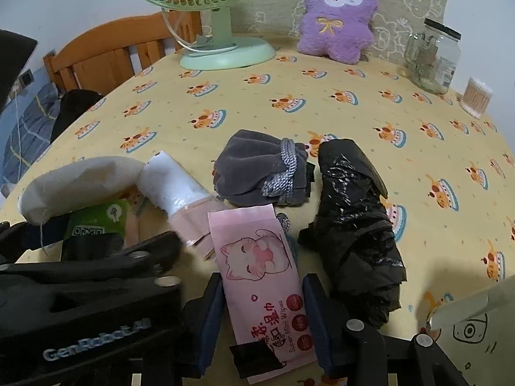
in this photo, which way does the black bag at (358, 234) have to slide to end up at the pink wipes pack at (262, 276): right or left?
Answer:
left
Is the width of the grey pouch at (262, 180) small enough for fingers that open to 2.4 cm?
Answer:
nope
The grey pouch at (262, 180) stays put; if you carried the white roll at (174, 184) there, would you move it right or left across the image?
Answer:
right
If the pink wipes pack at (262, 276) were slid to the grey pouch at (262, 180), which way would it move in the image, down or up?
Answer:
up
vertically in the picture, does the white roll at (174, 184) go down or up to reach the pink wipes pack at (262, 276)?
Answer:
down
